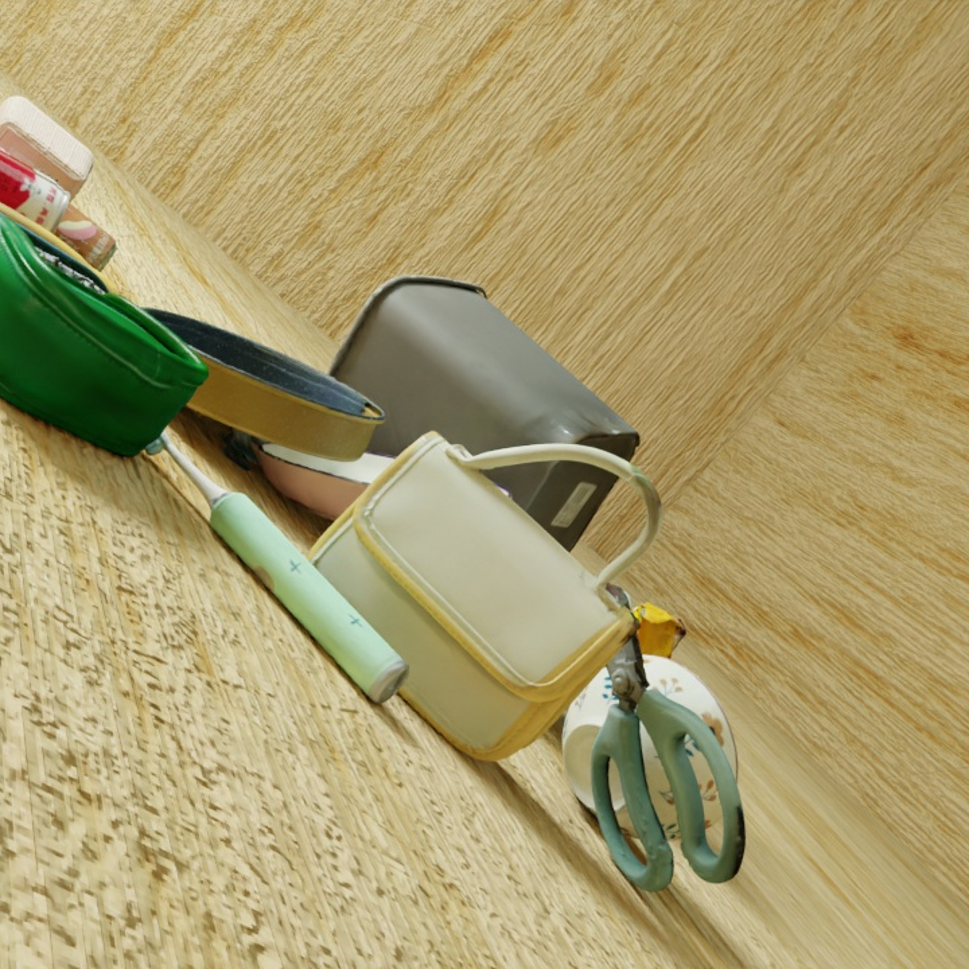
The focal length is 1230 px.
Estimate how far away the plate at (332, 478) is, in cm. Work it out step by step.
Edge pixels: (255, 446), (393, 461)
True size ~ 10.4 cm
Apparent size = sqrt((393 - 255)**2 + (461 - 446)**2) = 139 px
Depth = focal length * true size / apparent size = 1230 * 10.4 / 139 = 92.0 cm
